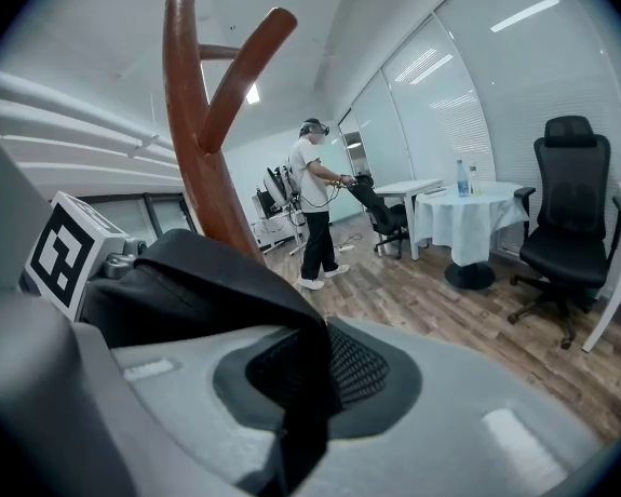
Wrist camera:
From where the picture was taken, point <286, 245> is about 3.8m away.
From where the picture was taken, point <248, 139> is about 3.2m away.
From where the picture was taken, point <271, 156> is about 3.4m away.
From where the picture was taken, point <424, 178> is about 1.7m away.
From where the picture was taken, point <268, 163> is about 3.4m away.
From where the picture was taken, point <266, 121> is about 3.1m away.
Taking depth into account, point <266, 121> and point <286, 245> are 3.0m apart.
